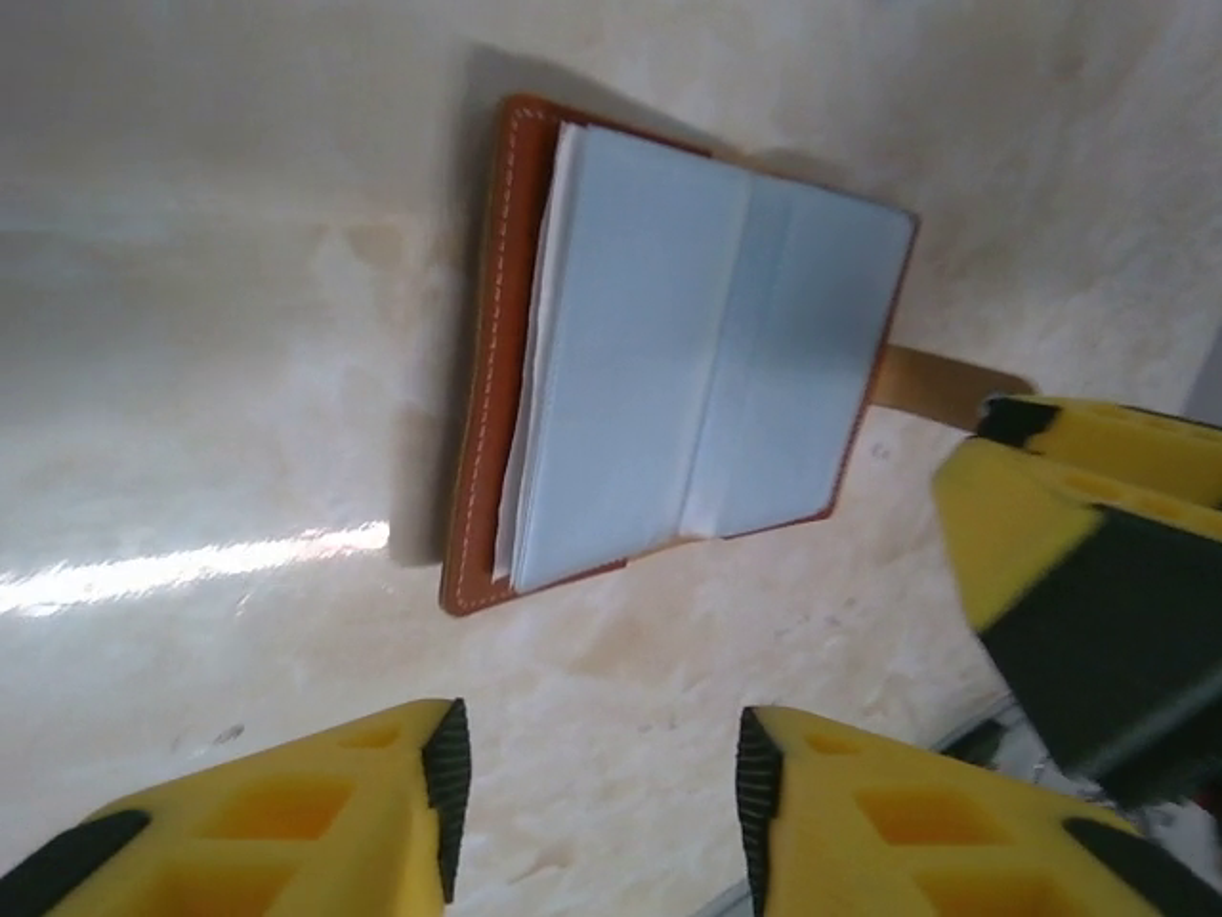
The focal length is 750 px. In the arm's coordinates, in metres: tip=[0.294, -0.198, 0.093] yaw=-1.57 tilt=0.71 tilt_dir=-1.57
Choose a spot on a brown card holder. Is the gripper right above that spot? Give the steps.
Brown card holder: at (913, 381)
Spot straight below the gripper: (343, 503)
Gap right in the image ≈ 0.186 m
Gap up in the image ≈ -0.012 m, after correcting for the viewing angle (in raw pixels, the point is above the landing spot)
Image right, in the arm's axes = (cos(yaw), sin(yaw)) = (cos(-1.57), sin(-1.57)) = (0.001, -1.000)
Image up, in the arm's axes = (-sin(yaw), cos(yaw)) = (1.000, 0.001)
Move = gap right * image right + gap up * image up = 0.186 * (0.001, -1.000) + (-0.012) * (1.000, 0.001) = (-0.012, -0.186) m
Target = tip + move = (0.294, -0.198) + (-0.012, -0.186) = (0.282, -0.384) m
Distance to move = sqrt((-0.012)^2 + (-0.186)^2) = 0.186 m
Lined up (within 0.02 m)? 0.186 >= 0.02, so no
